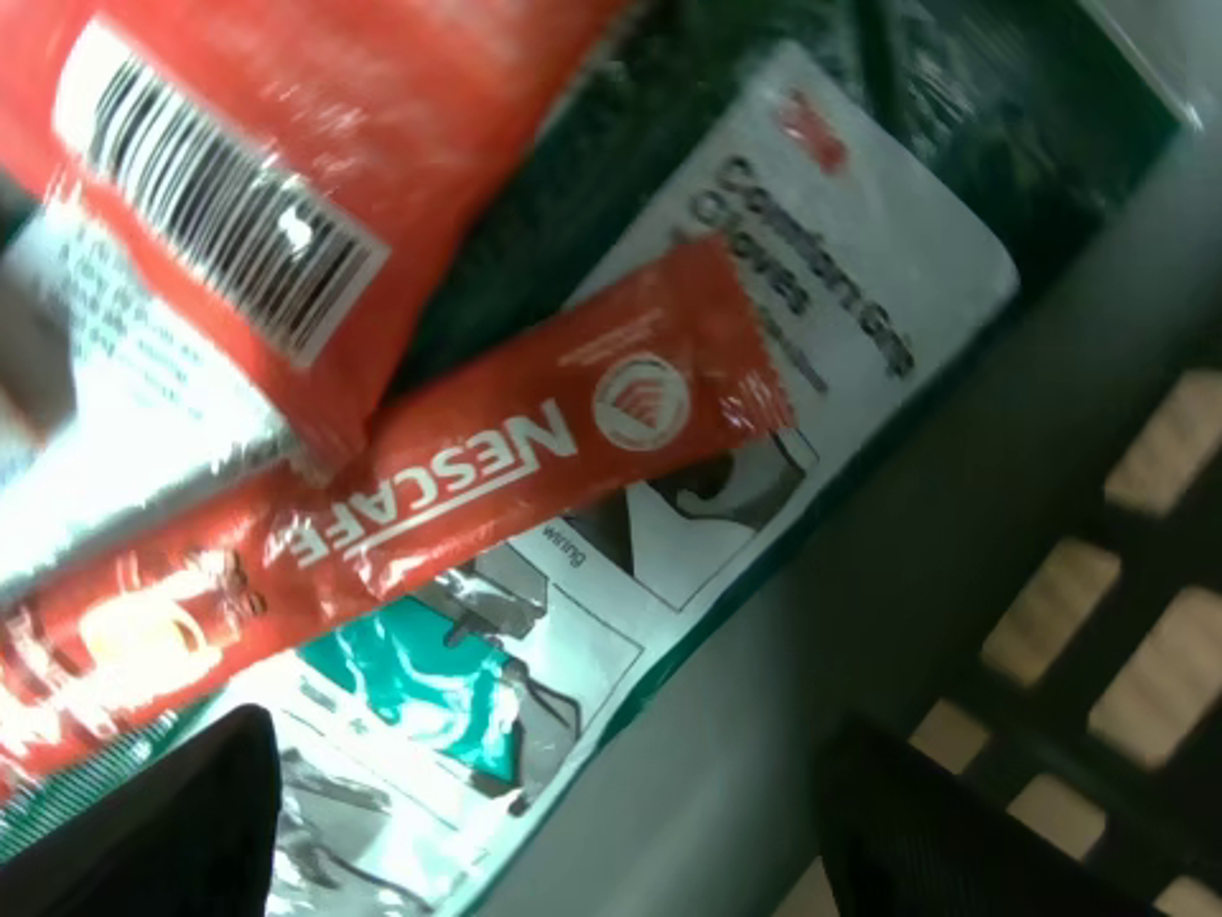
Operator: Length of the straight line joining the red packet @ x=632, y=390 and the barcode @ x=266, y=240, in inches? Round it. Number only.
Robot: 2
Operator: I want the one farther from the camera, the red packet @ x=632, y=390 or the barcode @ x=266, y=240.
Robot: red packet
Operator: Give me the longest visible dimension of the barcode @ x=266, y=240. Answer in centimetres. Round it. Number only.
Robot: 4
